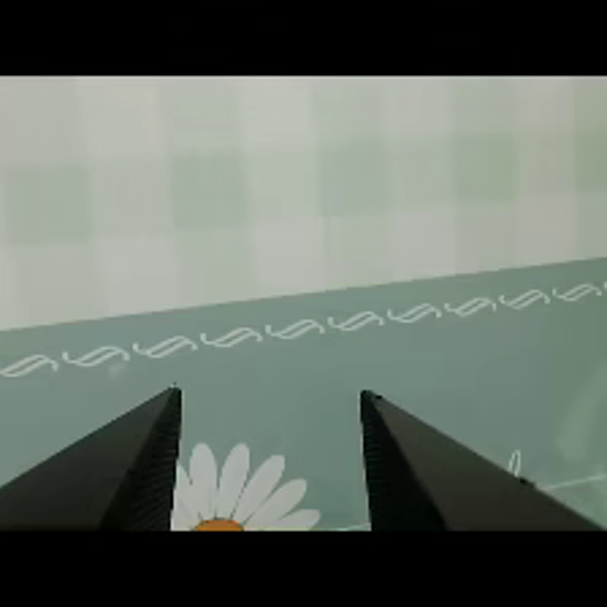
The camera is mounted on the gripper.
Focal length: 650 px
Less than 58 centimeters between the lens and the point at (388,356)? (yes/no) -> Yes
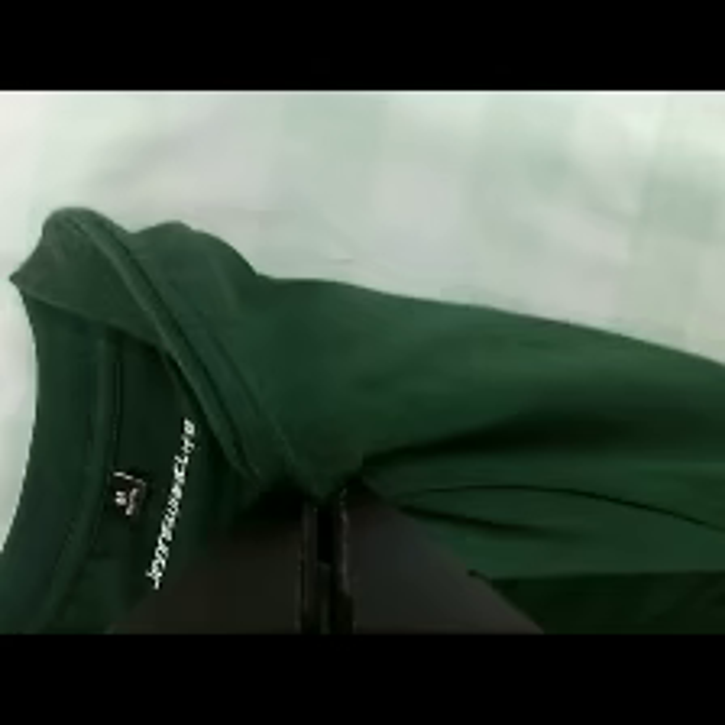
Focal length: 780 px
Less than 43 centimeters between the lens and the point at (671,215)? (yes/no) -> Yes
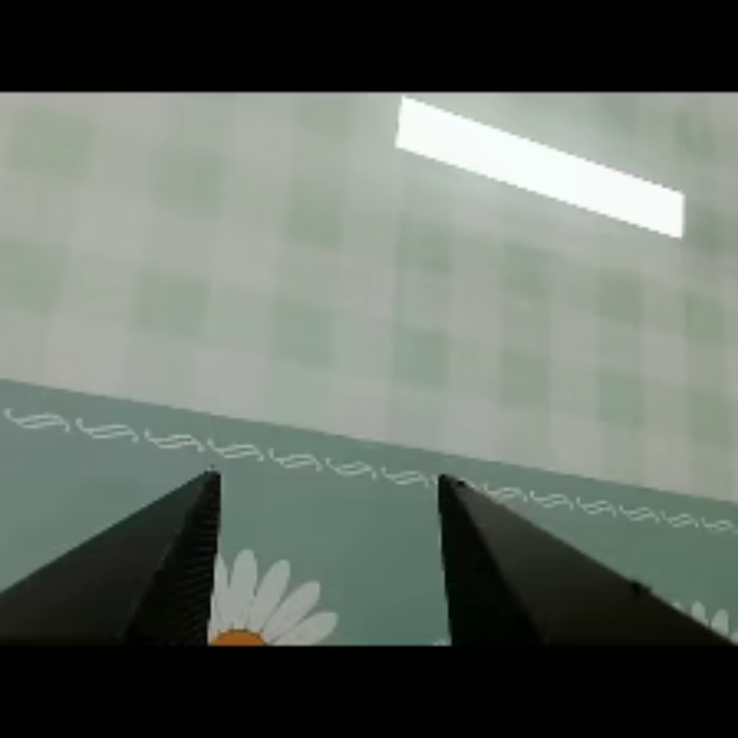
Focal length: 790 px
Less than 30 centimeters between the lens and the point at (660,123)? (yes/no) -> No
